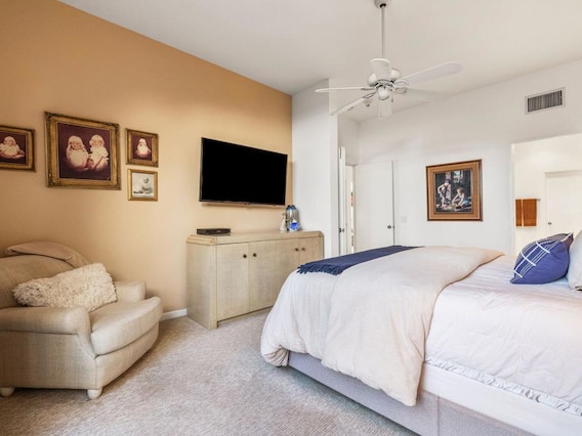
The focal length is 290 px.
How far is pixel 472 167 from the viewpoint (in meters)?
4.13

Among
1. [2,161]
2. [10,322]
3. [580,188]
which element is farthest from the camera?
[580,188]

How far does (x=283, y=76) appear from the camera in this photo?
3.81m

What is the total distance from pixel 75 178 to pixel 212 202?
1305 millimetres

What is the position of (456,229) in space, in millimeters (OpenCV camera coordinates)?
(2457, 175, 4296)

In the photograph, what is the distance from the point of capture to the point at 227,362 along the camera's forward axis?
2.24m

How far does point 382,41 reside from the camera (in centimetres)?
281

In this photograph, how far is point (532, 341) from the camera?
110cm

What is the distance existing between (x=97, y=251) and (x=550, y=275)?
3375mm

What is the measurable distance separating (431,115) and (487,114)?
30.3 inches

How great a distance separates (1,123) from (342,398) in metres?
3.19

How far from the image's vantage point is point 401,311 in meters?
1.37

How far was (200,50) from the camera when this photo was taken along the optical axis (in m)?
3.25

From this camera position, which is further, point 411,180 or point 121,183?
point 411,180

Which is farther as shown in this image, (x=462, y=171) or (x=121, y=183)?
(x=462, y=171)

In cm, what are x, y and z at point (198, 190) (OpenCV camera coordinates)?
(-107, -31, 340)

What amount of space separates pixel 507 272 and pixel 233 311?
2411 millimetres

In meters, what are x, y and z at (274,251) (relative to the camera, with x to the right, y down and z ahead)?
(-0.19, 0.39, 3.41)

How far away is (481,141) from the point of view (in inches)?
161

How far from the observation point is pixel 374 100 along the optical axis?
13.5 feet

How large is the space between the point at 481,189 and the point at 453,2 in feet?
8.35

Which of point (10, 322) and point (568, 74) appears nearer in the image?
point (10, 322)

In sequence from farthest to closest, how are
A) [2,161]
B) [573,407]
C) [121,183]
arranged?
[121,183] → [2,161] → [573,407]
